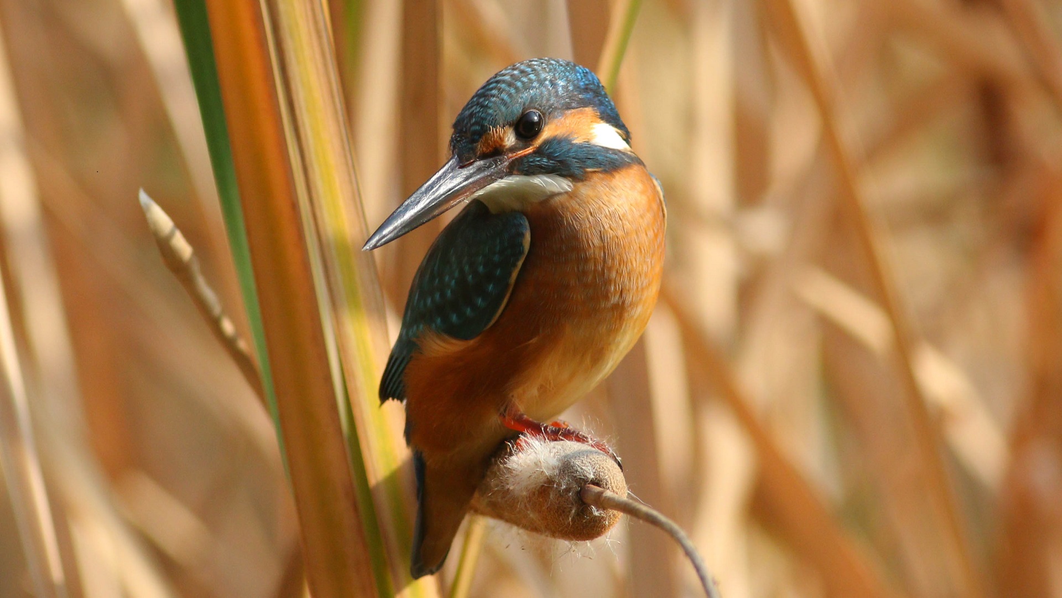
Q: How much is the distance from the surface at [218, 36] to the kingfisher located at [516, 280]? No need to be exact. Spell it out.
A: Nine centimetres
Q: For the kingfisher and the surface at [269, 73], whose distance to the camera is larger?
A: The kingfisher
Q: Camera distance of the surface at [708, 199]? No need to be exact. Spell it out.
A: Forty-two centimetres
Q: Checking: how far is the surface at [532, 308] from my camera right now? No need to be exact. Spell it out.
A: Thirty centimetres
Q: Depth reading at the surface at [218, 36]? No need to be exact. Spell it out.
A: Twenty-five centimetres
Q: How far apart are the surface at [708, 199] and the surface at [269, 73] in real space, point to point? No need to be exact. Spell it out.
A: Twenty-one centimetres
